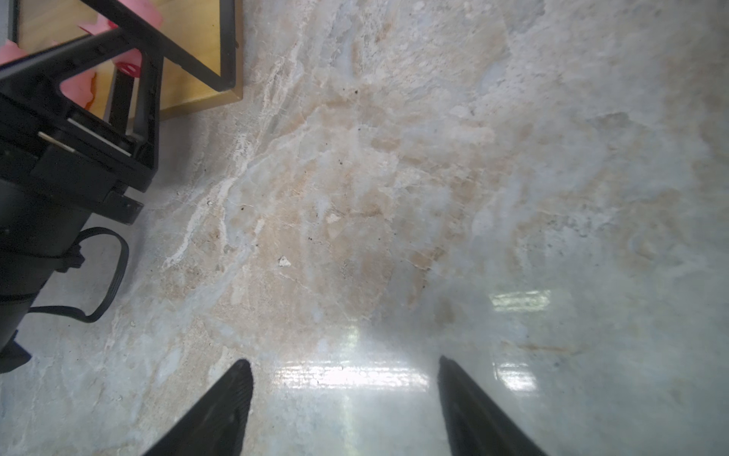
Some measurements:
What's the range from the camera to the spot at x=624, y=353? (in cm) ~11.0 cm.
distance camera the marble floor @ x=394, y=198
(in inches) ~5.7 in.
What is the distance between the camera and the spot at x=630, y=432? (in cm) ~10.9 cm.
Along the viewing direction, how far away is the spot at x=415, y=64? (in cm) ~14.4 cm.
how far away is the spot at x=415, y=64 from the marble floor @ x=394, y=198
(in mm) ~72 mm.
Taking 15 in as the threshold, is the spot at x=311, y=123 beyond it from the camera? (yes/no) No.
